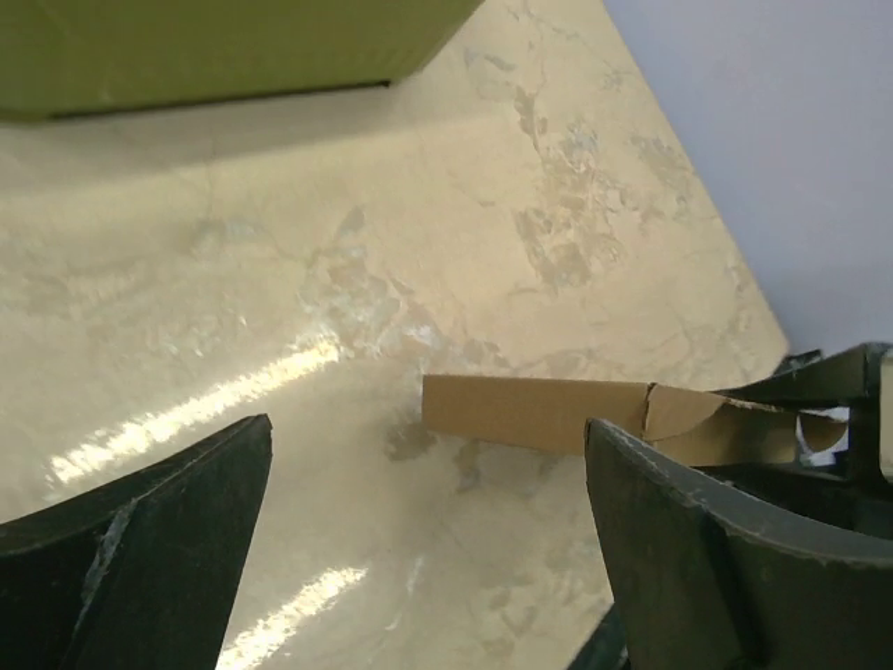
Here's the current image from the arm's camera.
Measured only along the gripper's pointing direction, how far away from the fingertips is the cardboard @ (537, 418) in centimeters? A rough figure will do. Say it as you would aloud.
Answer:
Five centimetres
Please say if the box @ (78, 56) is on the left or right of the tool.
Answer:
Left
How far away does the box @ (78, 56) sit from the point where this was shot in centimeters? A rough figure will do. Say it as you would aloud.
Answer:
Twenty-three centimetres
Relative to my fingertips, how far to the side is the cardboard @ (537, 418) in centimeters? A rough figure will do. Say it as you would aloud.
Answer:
Five centimetres to the right
